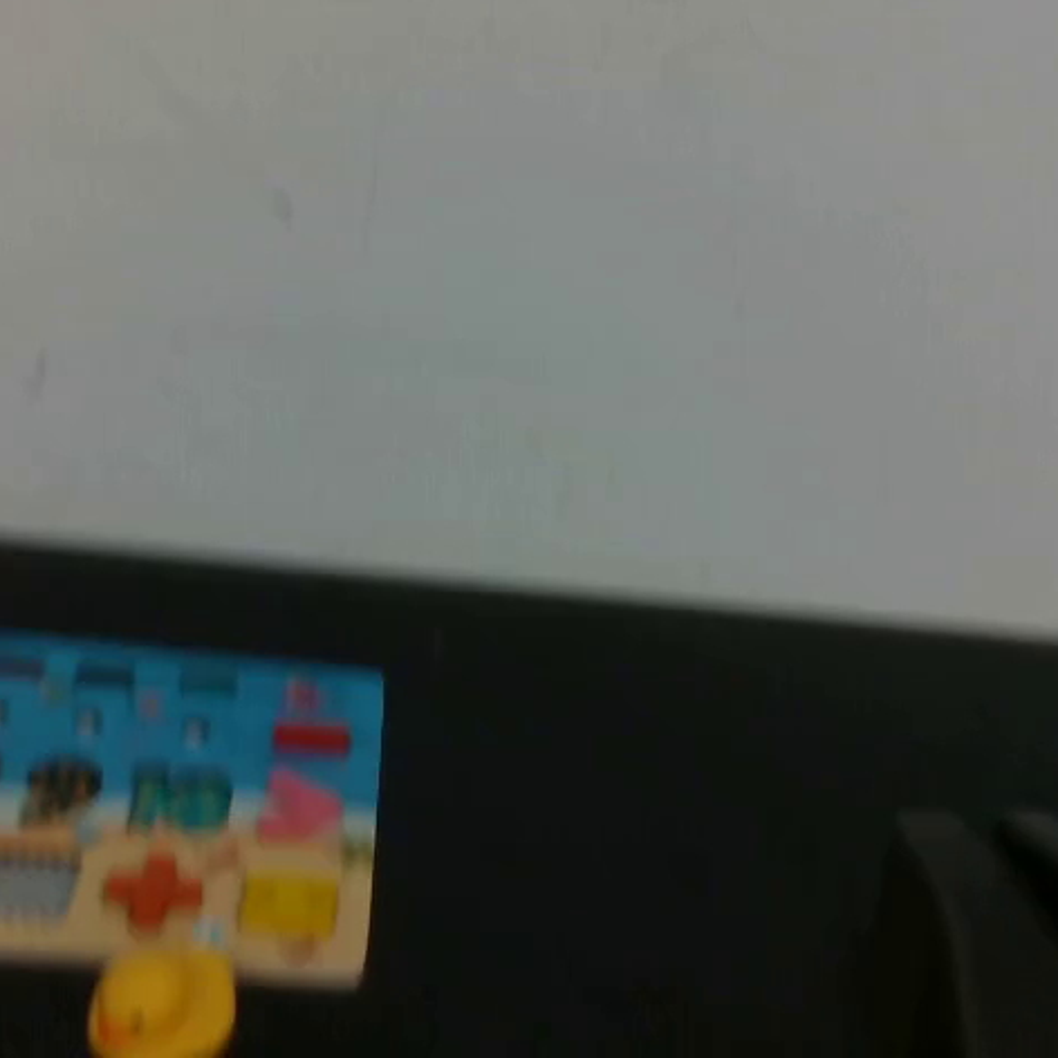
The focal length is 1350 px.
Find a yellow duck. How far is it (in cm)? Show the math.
Location: (162, 1003)
Endpoints: (93, 1003), (234, 1003)
Apparent span = 234 − 93 = 141 px
Physical span ≈ 4.6 cm
Distance = focal length × physical span / apparent span = 1350 × 4.6 / 141 = 44.0 cm
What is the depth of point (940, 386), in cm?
65.0
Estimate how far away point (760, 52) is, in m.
0.571
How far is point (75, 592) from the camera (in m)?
0.649
